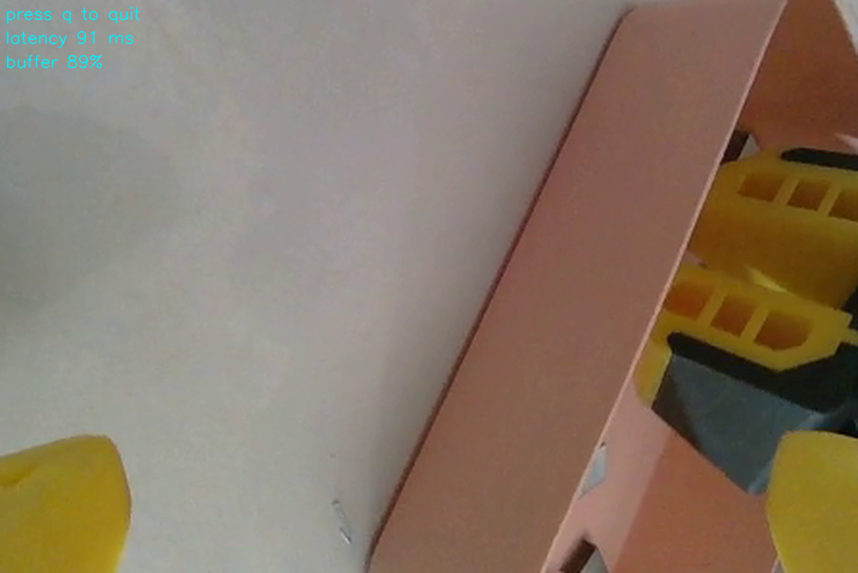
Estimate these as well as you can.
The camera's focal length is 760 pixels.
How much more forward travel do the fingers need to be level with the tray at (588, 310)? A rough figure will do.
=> Around 6 cm to go.
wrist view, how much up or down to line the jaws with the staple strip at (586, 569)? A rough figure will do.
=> The staple strip at (586, 569) is 13 cm down.
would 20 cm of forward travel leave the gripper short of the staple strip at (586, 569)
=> No.
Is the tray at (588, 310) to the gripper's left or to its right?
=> Right, that's it.
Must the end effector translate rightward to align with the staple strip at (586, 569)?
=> Yes.
